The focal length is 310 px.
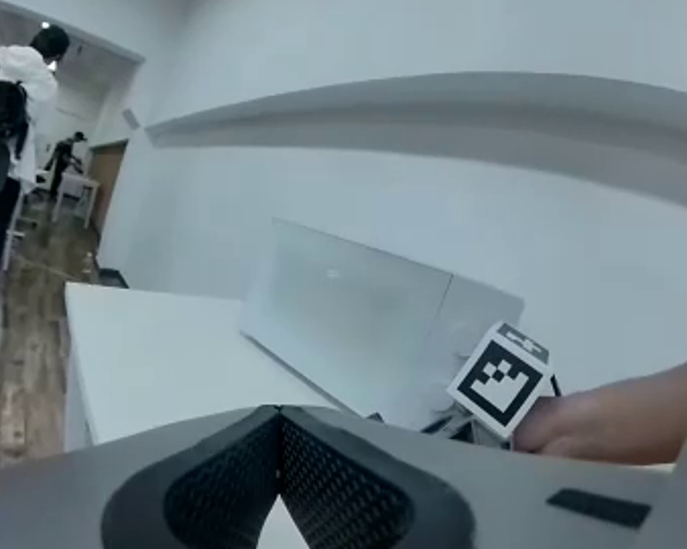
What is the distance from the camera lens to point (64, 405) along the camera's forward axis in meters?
0.933

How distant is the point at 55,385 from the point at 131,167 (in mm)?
2165

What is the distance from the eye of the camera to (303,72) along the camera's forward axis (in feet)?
3.225

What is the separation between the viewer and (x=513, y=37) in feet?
1.891

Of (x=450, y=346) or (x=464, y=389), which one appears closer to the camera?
(x=464, y=389)

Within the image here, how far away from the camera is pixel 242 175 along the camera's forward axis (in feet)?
4.533

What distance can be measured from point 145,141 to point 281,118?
1936mm

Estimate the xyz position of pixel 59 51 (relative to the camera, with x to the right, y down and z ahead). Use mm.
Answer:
(-1415, -1181, 928)

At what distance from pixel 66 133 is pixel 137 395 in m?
6.494

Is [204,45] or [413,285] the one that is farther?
[204,45]

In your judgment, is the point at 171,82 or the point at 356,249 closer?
the point at 356,249

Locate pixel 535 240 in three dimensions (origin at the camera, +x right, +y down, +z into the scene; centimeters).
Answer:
(44.3, -7.2, 67.5)

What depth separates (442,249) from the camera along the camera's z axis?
2.643 feet

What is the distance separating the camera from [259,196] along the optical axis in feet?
4.210

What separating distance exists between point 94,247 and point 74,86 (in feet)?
11.962

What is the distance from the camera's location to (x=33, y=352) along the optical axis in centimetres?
107.5

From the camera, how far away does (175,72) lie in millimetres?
1926

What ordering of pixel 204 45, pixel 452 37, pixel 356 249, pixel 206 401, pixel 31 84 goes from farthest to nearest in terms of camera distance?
pixel 204 45 → pixel 31 84 → pixel 452 37 → pixel 356 249 → pixel 206 401

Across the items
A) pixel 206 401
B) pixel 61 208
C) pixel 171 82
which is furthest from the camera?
pixel 61 208

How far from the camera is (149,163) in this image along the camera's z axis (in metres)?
2.286

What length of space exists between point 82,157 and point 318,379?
6826 millimetres

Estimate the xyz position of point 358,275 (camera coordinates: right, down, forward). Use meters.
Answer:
(0.024, 0.002, 0.485)

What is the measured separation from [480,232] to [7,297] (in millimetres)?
2613
